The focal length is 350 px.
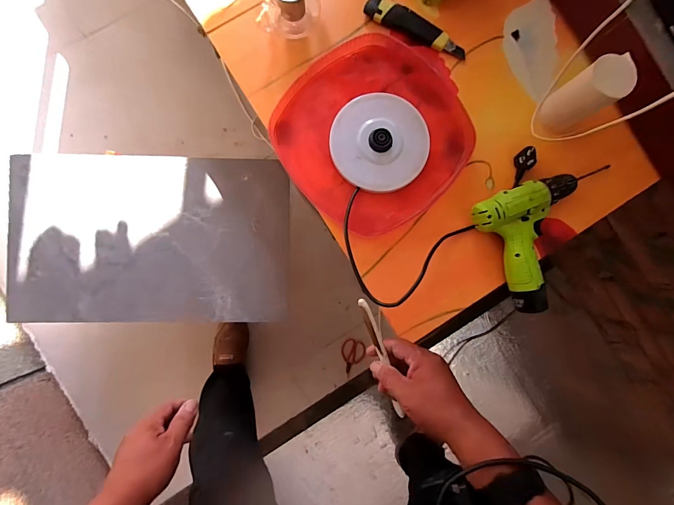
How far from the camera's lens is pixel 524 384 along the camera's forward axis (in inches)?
43.33

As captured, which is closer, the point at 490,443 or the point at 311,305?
the point at 490,443

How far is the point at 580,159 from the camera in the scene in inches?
23.04

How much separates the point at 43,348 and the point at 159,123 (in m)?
0.752

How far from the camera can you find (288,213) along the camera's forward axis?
0.790 meters

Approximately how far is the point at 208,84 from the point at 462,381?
122.2cm

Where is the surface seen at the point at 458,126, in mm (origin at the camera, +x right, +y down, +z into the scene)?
(196, -203, 561)

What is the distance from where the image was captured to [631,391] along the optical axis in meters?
1.078

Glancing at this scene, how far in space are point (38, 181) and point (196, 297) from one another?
41.0cm

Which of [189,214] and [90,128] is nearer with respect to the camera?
[189,214]

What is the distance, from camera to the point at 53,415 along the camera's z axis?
3.136ft

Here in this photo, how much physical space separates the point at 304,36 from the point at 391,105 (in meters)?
0.183

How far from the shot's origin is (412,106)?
1.820 ft

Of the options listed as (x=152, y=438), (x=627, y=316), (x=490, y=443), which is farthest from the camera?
(x=627, y=316)

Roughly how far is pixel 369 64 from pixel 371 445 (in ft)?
3.421

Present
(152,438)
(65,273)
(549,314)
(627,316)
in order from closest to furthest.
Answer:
(152,438) < (65,273) < (627,316) < (549,314)

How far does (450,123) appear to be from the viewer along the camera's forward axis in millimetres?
566

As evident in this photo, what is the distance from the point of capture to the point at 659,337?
2.938 ft

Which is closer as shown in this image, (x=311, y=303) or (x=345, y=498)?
(x=311, y=303)

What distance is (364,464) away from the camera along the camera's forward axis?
1070 millimetres

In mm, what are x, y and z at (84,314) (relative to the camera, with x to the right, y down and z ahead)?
(-537, 132, 739)

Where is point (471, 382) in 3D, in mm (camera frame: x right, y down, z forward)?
(422, 409, 1093)

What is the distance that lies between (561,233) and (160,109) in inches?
44.42
